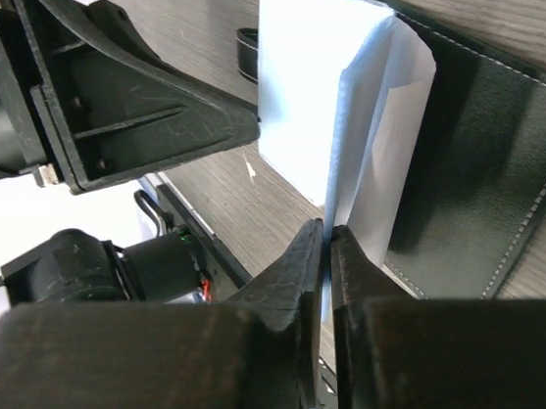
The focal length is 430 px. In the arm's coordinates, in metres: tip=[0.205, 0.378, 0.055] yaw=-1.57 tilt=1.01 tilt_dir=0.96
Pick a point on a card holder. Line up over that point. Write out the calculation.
Card holder: pixel (512, 118)
Going straight down, the gripper lands at: (396, 208)
Offset right in the picture ≈ 0.042 m
Offset up in the picture ≈ 0.043 m
Picture right, in the arm's axes = (cos(yaw), sin(yaw)) = (cos(-1.57), sin(-1.57)) = (0.001, -1.000)
Picture up, in the arm's axes = (-sin(yaw), cos(yaw)) = (1.000, 0.001)
Move = offset right · picture right + offset up · picture up = 0.042 · (0.001, -1.000) + 0.043 · (1.000, 0.001) = (0.043, -0.042) m
Goal = tip + move = (0.205, 0.378) + (0.043, -0.042) = (0.248, 0.336) m
Length of the move = √(0.043² + (-0.042)²) = 0.060 m
Lined up to begin with (within 0.02 m)? 0.060 ≥ 0.02, so no
